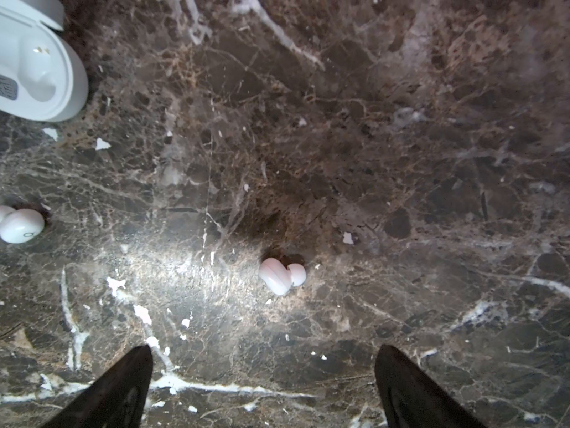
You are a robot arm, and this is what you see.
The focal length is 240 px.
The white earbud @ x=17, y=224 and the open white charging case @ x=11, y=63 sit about 75 mm from each other.
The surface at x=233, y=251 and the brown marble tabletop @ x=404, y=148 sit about 111 mm from each other.
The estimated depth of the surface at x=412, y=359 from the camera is 168 mm.
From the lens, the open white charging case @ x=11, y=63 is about 100 mm away.
